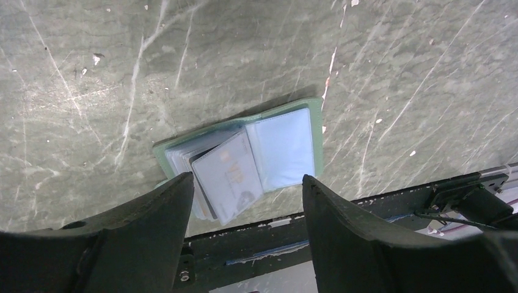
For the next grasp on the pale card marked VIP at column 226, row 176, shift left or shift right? Left.
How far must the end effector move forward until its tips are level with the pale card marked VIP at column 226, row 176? About 54 mm.
